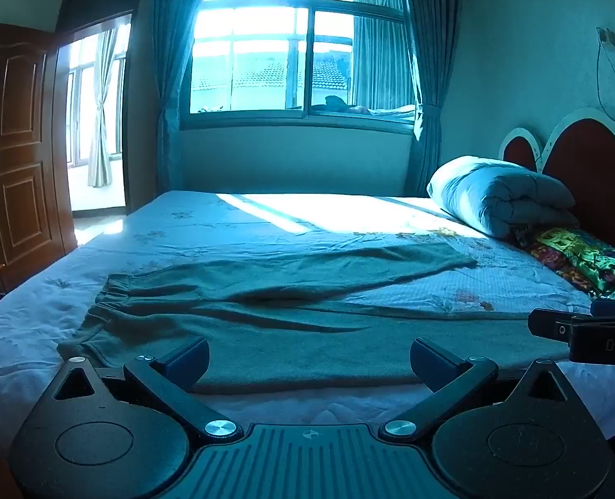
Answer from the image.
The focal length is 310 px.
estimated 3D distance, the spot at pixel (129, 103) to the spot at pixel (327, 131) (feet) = 4.5
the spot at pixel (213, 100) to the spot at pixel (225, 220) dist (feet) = 4.4
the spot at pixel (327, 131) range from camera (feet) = 6.3
